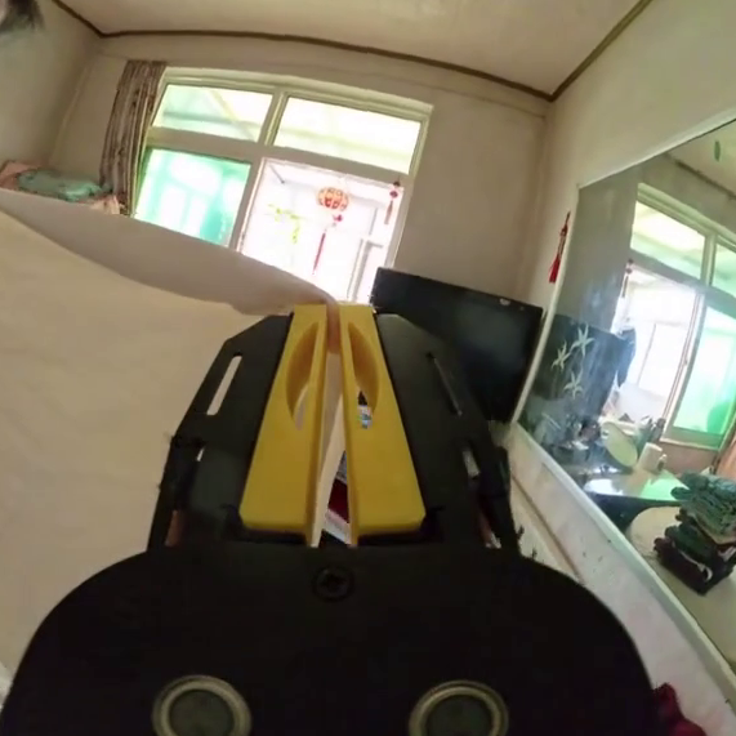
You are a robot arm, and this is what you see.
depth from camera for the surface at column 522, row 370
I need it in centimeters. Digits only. 161.6
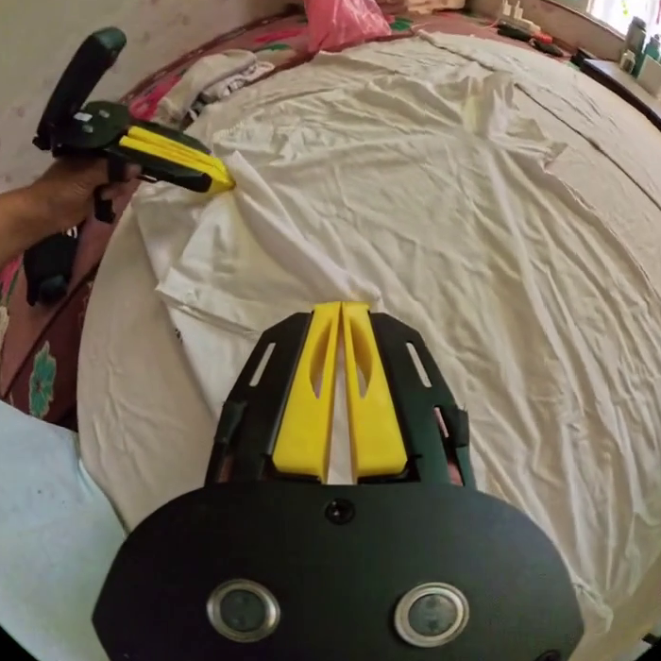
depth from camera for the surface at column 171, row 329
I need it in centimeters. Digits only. 23.4
